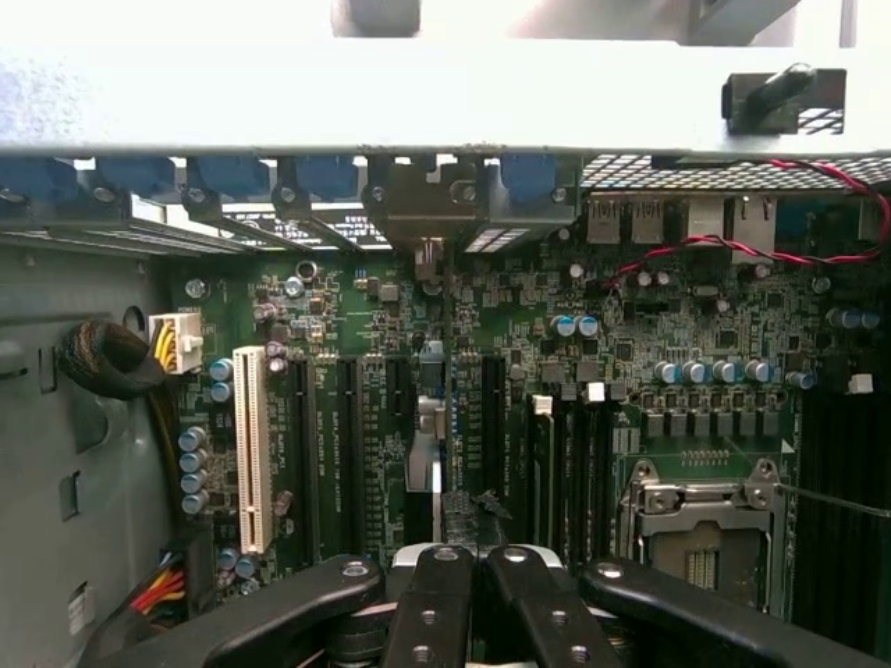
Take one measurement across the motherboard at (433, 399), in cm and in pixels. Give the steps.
True size ≈ 27.3 cm
Edge pixels: (180, 392), (801, 411)
Size in the image = sqrt((801 - 180)^2 + (411 - 392)^2) = 621 px
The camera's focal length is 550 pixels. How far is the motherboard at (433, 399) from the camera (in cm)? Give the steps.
Depth = focal length * true size / size in the image = 550 * 27.3 / 621 = 24.2 cm
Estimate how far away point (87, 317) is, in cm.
18.5
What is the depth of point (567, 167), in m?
0.121
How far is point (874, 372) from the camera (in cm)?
24.0
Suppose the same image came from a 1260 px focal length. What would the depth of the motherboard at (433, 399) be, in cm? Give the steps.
Depth = focal length * true size / size in the image = 1260 * 27.3 / 621 = 55.4 cm
